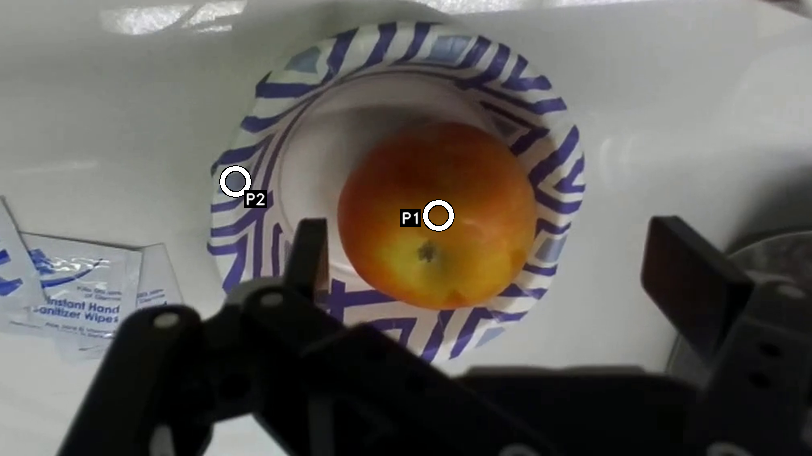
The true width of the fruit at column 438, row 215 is 7.3 cm.
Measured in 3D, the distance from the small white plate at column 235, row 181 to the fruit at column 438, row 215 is 7.1 cm.
